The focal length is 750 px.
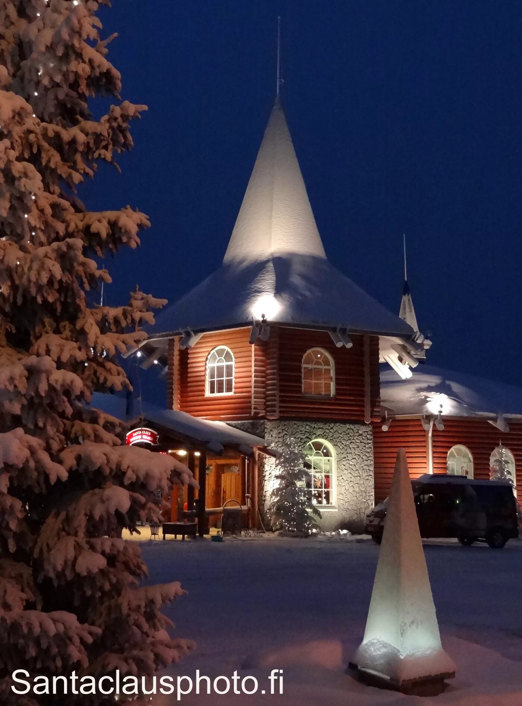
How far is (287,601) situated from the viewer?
33.0 ft

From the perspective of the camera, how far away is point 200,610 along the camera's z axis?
9102 millimetres

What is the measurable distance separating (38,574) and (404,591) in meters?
2.77

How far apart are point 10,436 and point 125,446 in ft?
2.88

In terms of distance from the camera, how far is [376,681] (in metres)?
5.78

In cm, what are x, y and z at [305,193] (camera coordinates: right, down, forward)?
(163, -588, 2780)

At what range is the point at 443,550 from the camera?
19219 mm

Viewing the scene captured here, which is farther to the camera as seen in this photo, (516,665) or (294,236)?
(294,236)

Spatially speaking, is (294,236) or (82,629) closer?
(82,629)

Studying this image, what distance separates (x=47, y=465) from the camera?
4.07m

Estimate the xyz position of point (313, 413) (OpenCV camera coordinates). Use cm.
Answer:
(165, 189, 2366)

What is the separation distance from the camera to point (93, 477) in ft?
14.6

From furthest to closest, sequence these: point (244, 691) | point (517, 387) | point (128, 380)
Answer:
point (517, 387) > point (244, 691) > point (128, 380)

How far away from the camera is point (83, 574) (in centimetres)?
407

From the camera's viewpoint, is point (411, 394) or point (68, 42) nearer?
point (68, 42)

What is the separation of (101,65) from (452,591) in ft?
30.8

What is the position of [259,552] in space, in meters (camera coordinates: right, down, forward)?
(-0.03, 4.51, 17.05)

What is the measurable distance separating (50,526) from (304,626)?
4698 mm

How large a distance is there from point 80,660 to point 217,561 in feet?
35.6

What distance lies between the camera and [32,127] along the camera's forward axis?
450 centimetres

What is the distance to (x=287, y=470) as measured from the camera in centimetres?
2219

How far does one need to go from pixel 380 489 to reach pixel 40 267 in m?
23.5

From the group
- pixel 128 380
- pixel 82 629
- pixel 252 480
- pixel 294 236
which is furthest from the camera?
pixel 294 236
